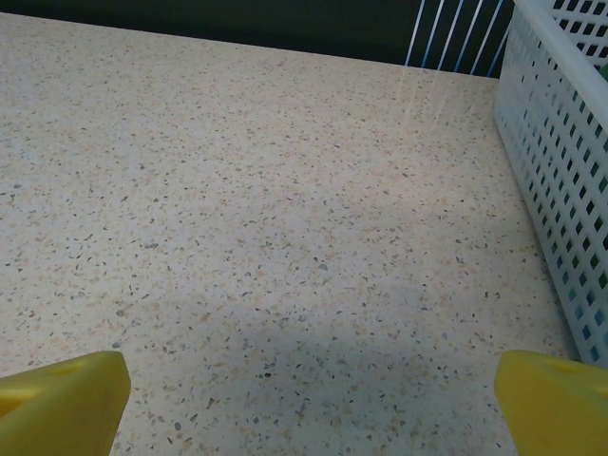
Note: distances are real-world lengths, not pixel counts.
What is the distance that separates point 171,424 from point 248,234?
0.110 meters

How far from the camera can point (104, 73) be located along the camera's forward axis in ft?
1.126

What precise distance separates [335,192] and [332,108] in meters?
0.108

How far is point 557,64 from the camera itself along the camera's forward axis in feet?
0.610

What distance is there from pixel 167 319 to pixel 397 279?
126 millimetres

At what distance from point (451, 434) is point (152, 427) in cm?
12.9

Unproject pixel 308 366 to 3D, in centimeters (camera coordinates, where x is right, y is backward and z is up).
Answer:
(0.1, -17.7, -6.4)

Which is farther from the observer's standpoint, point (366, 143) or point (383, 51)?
point (383, 51)

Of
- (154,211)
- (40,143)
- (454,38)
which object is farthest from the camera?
(454,38)

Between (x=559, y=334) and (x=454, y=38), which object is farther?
(x=454, y=38)

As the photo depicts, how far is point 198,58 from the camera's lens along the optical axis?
14.72 inches

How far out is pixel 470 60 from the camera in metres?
0.402

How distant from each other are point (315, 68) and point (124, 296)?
0.290m

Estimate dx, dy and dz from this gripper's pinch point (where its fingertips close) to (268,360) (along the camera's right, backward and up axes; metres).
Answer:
(-0.019, -0.085, -0.027)

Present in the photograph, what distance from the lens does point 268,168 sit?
0.885 feet

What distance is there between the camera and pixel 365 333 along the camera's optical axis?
19.0cm

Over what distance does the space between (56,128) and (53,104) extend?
3.7 cm

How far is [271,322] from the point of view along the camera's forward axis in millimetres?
191

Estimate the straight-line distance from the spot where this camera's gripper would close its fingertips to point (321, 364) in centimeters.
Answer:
9.0

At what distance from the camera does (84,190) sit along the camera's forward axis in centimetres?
24.3

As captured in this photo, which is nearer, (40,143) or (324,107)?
(40,143)

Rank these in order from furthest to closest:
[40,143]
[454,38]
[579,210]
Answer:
[454,38]
[40,143]
[579,210]

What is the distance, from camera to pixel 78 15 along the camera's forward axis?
0.429 meters

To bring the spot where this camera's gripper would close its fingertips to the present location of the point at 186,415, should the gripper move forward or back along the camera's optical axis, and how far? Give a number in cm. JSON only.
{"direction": "forward", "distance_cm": 6.6}

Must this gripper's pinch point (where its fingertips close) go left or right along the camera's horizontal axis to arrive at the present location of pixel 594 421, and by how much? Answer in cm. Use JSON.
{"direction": "right", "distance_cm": 4.8}

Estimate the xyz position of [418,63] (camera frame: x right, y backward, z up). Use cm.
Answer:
(12.7, -41.4, 18.9)

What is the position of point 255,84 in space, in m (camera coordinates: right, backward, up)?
(-0.047, -0.348, 0.139)
